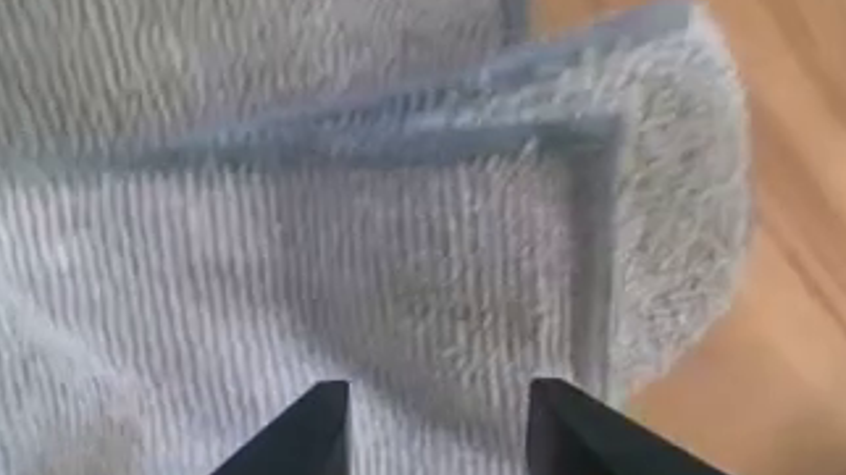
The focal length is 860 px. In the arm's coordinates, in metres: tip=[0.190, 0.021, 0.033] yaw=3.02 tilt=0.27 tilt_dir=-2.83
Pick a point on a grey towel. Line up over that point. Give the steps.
Grey towel: pixel (434, 426)
Where the gripper would land: (377, 332)
Error right in the image: about 0.009 m
Error up in the image: about -0.017 m
Image right, in the arm's axes = (cos(yaw), sin(yaw)) = (cos(3.02), sin(3.02)) = (-0.993, 0.121)
Image up, in the arm's axes = (-sin(yaw), cos(yaw)) = (-0.121, -0.993)
Move = error right * image right + error up * image up = 0.009 * (-0.993, 0.121) + (-0.017) * (-0.121, -0.993) = (-0.007, 0.018) m
Target = tip + move = (0.190, 0.021) + (-0.007, 0.018) = (0.183, 0.039) m
Distance to move = sqrt((-0.007)^2 + 0.018^2) = 0.019 m
Lined up before the move (within 0.02 m)? 0.019 < 0.02, so yes
